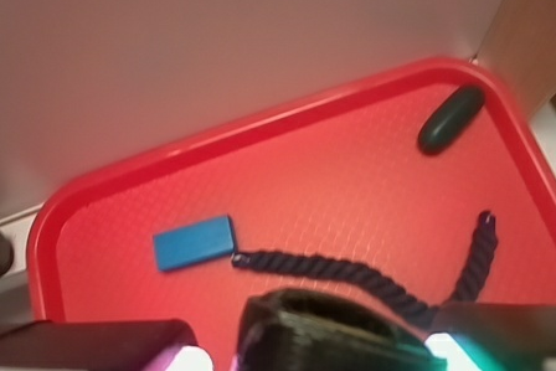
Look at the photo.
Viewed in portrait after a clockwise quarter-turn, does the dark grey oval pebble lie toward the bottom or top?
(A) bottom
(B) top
(A)
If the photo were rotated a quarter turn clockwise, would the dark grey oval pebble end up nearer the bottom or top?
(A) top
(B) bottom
(B)
